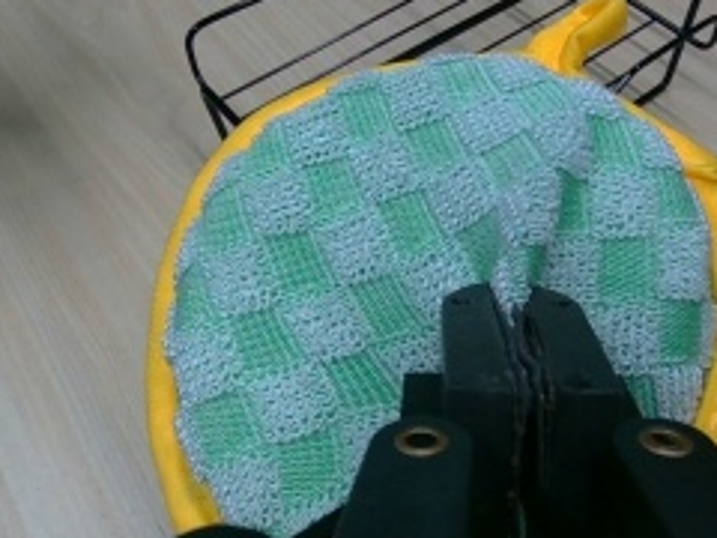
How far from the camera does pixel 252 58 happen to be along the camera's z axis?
1.223ft

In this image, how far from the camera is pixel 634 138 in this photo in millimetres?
144

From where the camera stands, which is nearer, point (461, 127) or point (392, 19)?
point (461, 127)

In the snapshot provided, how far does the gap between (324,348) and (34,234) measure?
0.241 meters

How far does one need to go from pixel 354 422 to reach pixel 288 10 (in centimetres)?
32.9

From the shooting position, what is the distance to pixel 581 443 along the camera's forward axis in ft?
0.240

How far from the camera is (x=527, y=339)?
92 millimetres

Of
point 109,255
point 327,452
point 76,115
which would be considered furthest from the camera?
point 76,115

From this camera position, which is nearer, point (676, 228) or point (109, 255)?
point (676, 228)

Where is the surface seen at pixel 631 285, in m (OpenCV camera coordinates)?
(0.055, 0.003, 0.124)

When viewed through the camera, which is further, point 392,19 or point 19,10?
point 19,10

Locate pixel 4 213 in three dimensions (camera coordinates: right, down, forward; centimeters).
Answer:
(-16.5, -2.6, 33.2)

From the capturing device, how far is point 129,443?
0.255 m

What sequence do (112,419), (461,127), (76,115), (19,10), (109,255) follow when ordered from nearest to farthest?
(461,127) → (112,419) → (109,255) → (76,115) → (19,10)

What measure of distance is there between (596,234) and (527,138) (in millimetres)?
26

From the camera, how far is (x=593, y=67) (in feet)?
1.105

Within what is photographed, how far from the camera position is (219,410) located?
5.20 inches

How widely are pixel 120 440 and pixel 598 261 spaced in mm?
200

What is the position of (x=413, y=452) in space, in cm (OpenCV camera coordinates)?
(0.6, 2.0, 6.8)

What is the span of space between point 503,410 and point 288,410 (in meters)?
0.060

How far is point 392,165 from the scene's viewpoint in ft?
0.494

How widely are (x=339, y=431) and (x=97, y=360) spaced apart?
189mm

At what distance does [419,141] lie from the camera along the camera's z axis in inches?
6.00
